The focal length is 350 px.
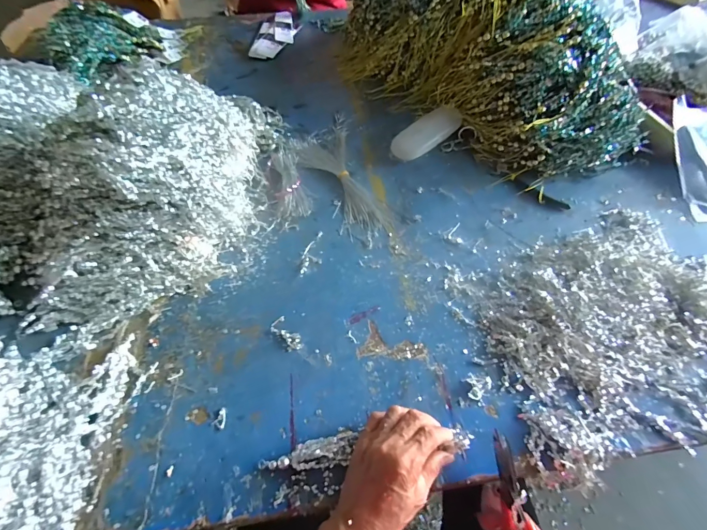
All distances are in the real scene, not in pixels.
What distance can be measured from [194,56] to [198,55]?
11mm

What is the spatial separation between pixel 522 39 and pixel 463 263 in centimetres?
42.6

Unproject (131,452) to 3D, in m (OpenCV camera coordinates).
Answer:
(-0.237, 0.199, 0.377)

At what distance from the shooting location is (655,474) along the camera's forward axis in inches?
36.80

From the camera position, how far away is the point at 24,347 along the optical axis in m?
0.444

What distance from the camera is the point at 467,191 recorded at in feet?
1.956

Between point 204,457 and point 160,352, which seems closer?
point 204,457

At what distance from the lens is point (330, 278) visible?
19.86 inches

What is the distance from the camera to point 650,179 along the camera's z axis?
596 millimetres

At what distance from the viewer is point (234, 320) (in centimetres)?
47.1

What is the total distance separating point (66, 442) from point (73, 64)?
82.4cm

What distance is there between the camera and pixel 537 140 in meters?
0.578

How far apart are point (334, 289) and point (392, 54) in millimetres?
570

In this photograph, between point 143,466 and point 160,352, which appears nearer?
point 143,466

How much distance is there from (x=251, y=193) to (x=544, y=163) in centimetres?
49.7

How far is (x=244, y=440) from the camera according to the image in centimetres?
38.5

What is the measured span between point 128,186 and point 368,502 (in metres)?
0.421

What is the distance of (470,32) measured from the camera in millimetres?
679

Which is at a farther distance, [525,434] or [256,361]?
[256,361]

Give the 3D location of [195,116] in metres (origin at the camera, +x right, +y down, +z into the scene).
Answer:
(-0.206, -0.194, 0.462)

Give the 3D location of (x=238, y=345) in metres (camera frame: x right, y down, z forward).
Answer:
(-0.147, 0.102, 0.452)
